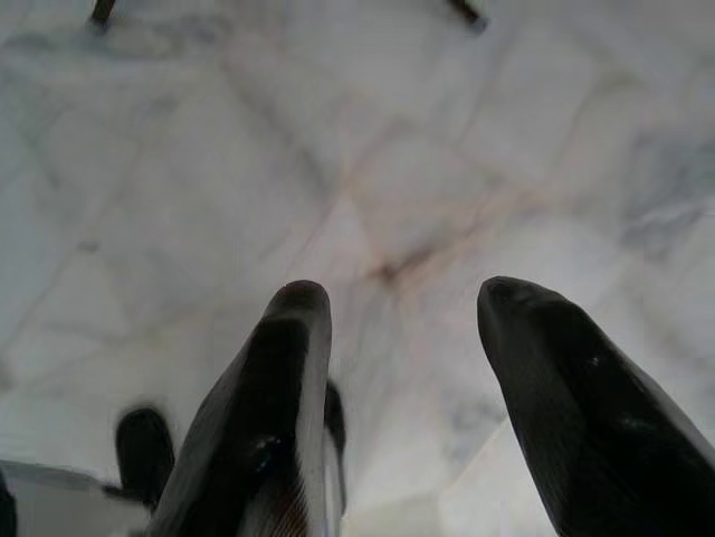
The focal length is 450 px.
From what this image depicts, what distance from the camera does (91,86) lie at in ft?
2.691

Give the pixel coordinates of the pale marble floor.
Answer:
(334,145)

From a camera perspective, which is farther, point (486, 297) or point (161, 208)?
point (161, 208)

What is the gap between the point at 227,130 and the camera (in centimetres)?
77.8

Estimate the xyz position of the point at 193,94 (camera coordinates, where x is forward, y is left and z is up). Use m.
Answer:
(0.799, 0.291, 0.293)

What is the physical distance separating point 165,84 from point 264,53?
18.5 cm

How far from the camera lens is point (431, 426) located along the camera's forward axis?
0.636m

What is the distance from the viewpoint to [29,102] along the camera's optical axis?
0.824 meters

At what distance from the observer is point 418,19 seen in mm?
810

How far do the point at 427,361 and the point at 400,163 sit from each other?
12.38 inches

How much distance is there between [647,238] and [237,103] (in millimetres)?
707

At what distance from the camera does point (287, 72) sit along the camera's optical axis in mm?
795

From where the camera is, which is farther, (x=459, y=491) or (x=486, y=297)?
(x=459, y=491)

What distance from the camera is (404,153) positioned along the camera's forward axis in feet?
2.434

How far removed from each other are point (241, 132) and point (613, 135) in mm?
632

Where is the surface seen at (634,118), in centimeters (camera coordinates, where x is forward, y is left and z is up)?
(77.3, -47.0, 24.3)

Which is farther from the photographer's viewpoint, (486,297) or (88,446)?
(88,446)

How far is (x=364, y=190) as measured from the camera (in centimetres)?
71.8
